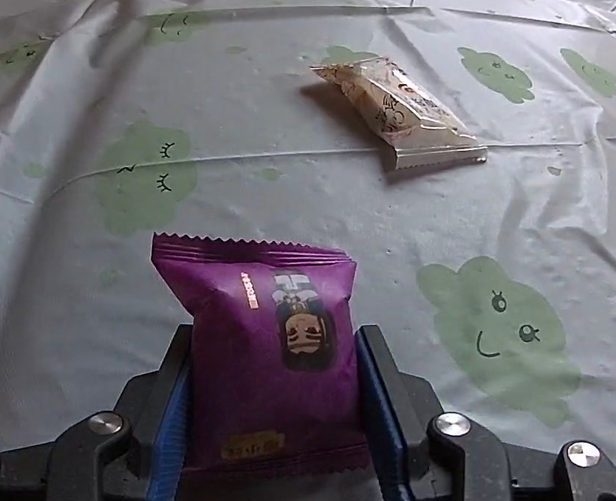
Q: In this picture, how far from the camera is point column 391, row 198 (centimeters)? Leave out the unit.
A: 17.5
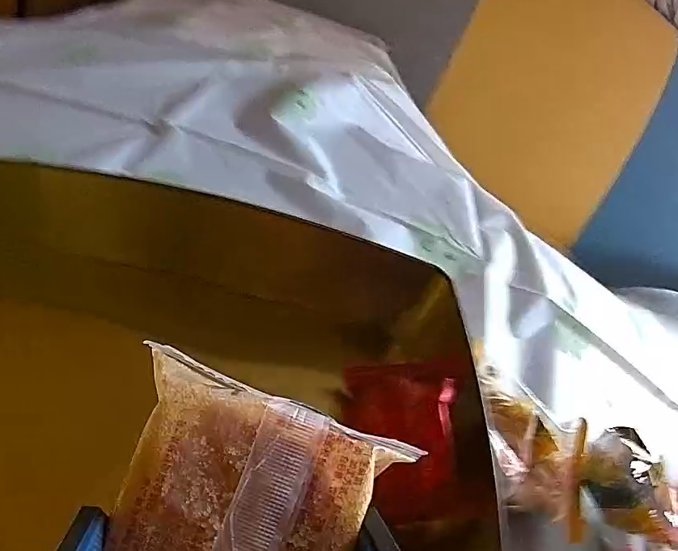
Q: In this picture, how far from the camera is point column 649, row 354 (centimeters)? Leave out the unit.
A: 40.7
